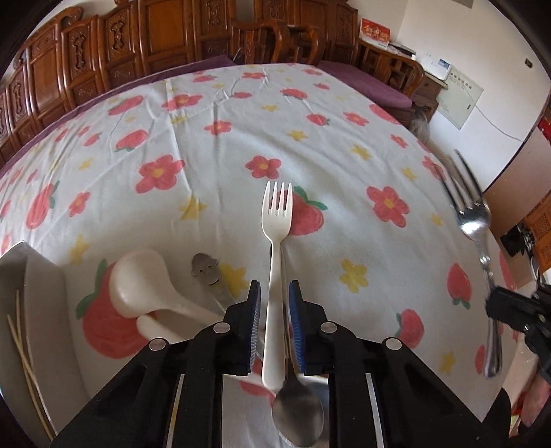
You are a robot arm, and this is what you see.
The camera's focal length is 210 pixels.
Please report the distance between the lens and point [376, 367]. Answer in centimetres.
Answer: 6.1 cm
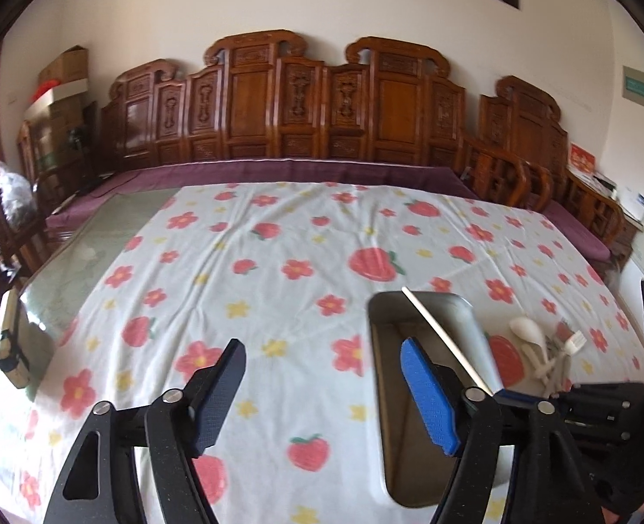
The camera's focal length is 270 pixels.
Please report the distance between the lens and point [111, 373]. Answer in centimetres.
Answer: 22.1 cm
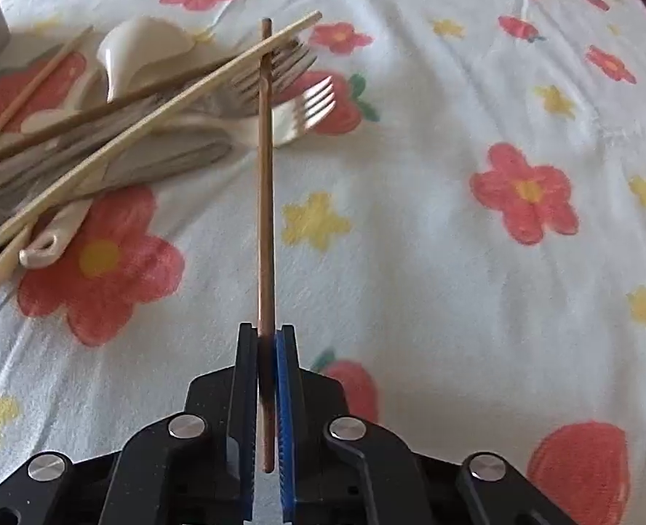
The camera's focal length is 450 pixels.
Please report the distance between the lens and point [348, 82]. Answer in centimetres.
Answer: 21.4 cm
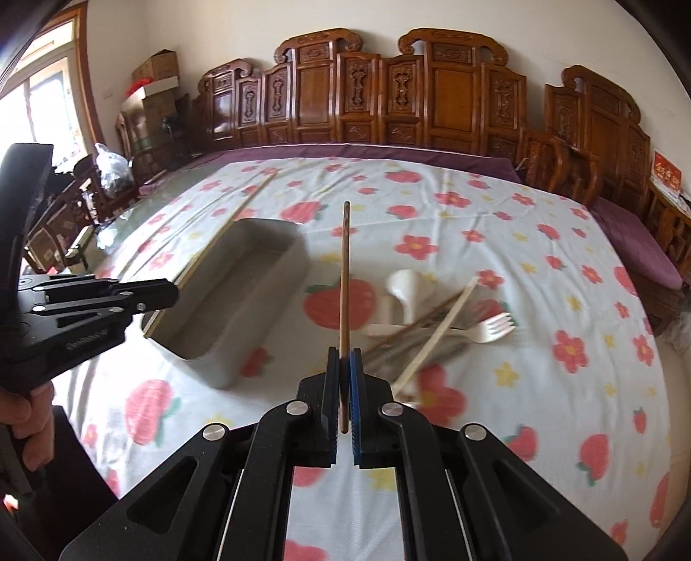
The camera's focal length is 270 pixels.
Please report the distance between the lens and point [222, 272]. Answer in centimetres.
Answer: 33.8 cm
